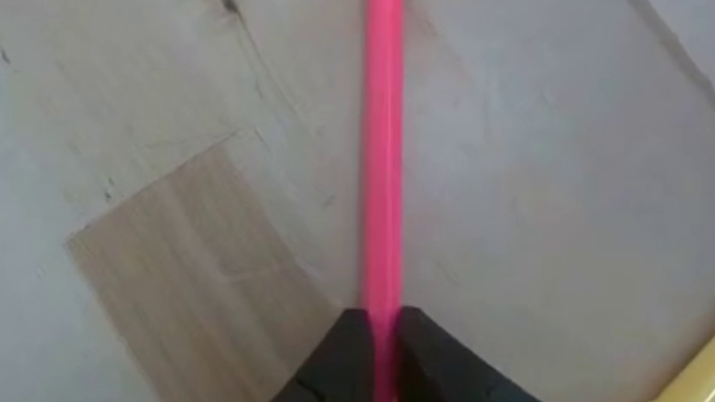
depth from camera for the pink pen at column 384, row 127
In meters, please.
It's 0.117 m away.
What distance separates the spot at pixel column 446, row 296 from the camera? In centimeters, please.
That's 11.4 cm.
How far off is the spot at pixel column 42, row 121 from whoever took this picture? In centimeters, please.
I'd say 11.4 cm.
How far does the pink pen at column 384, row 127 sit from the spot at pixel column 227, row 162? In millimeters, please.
I get 33 mm.
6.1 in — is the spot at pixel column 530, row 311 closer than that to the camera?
Yes.
